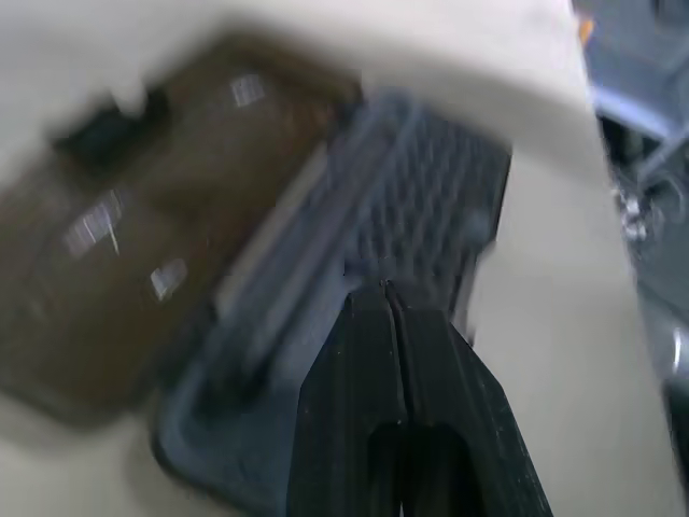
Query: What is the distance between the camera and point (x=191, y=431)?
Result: ~11.4 centimetres
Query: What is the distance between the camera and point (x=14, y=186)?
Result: ~14.9 centimetres
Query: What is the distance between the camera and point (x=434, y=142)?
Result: ~21.8 centimetres
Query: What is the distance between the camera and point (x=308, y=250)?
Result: ~16.1 centimetres
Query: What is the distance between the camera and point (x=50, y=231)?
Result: ~14.0 centimetres
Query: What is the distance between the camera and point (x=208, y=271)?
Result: ~14.7 centimetres
